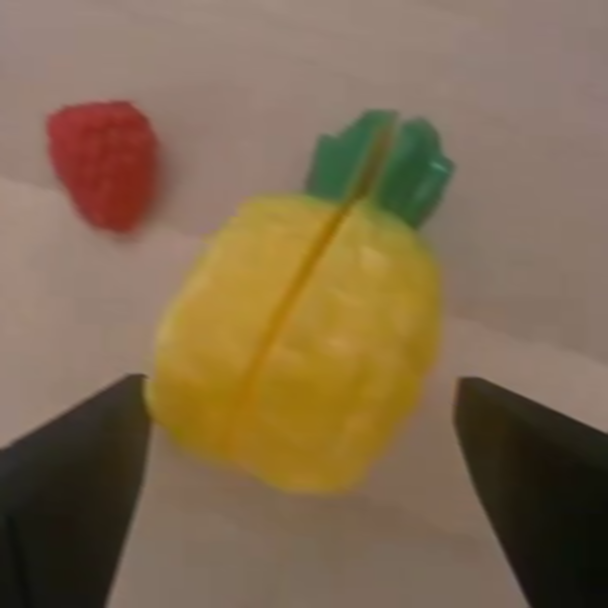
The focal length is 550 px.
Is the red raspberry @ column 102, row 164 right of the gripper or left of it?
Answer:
Left.
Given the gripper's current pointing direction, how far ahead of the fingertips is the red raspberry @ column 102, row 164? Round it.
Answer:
2 centimeters.
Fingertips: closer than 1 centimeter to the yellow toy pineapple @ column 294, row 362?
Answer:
No.
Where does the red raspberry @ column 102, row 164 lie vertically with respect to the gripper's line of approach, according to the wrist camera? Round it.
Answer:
4 centimeters up.
